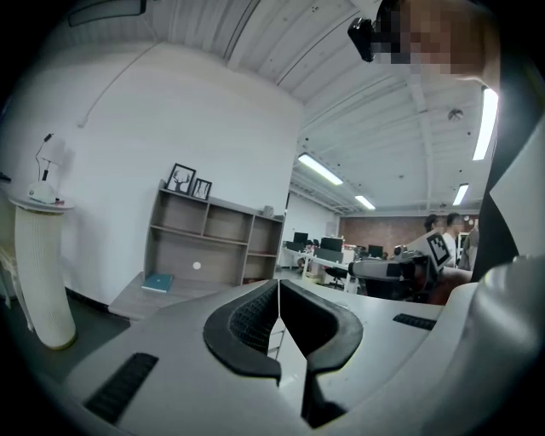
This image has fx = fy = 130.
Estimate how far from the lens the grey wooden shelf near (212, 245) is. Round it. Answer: 85 centimeters
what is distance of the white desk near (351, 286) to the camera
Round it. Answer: 280 centimeters
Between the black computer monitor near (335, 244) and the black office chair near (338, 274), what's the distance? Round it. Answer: 80 centimeters
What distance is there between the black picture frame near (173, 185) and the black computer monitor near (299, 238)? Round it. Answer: 358 centimeters
